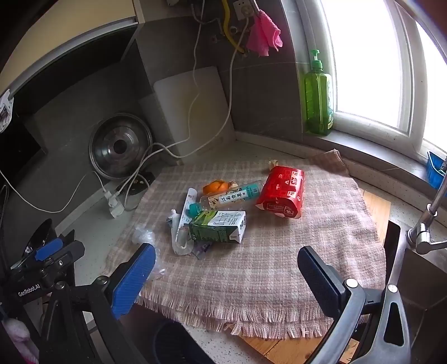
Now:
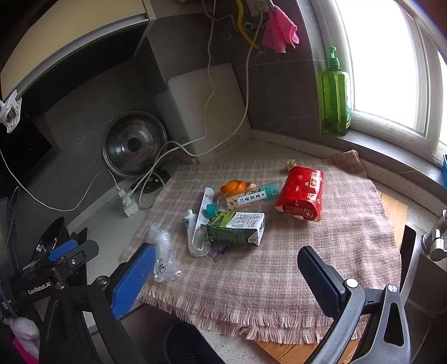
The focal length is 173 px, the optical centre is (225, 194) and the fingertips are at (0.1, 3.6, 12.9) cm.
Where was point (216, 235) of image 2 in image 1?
[198, 233]
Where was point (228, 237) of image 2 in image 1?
[210, 235]
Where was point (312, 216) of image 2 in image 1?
[293, 213]
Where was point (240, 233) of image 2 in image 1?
[221, 231]
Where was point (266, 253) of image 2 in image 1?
[248, 250]
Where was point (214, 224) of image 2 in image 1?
[197, 222]
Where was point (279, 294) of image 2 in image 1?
[261, 290]
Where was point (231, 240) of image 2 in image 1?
[213, 238]
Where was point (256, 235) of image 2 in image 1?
[237, 232]
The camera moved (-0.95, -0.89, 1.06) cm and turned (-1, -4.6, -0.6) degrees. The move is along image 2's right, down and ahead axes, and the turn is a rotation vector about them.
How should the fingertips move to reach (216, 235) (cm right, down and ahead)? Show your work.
Same point in image 1: (198, 233)
Lens distortion: small
Without the rotation = (198, 233) rotated by (1, 4.6, 0.6) degrees = (212, 229)
Shift in y = 229 − 235 = -6 px, too small to triangulate
Depth by eye ≈ 34.0 cm
Right of the camera = (x − centre x) × depth / focal length = (216 − 225) × 34.0 / 173 = -1.8 cm
Down from the camera = (y − centre y) × depth / focal length = (235 − 194) × 34.0 / 173 = 8.1 cm
From the fingertips = (right, down, depth) − fingertips = (-1.8, 8.1, 34.0) − (0.1, 3.6, 12.9) = (-1.9, 4.5, 21.1) cm
If I closed now, would that point be between the fingertips? no
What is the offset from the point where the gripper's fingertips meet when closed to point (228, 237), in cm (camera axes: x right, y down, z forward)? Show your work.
Same point in image 1: (210, 235)
Lens distortion: small
Without the rotation = (210, 235) rotated by (1, 4.6, 0.6) degrees = (224, 232)
Shift in y = 232 − 237 = -5 px, too small to triangulate
Depth by eye ≈ 32.9 cm
Right of the camera = (x − centre x) × depth / focal length = (228 − 225) × 32.9 / 173 = 0.6 cm
Down from the camera = (y − centre y) × depth / focal length = (237 − 194) × 32.9 / 173 = 8.2 cm
From the fingertips = (right, down, depth) − fingertips = (0.6, 8.2, 32.9) − (0.1, 3.6, 12.9) = (0.5, 4.6, 20.0) cm
If I closed now, would that point be between the fingertips? no
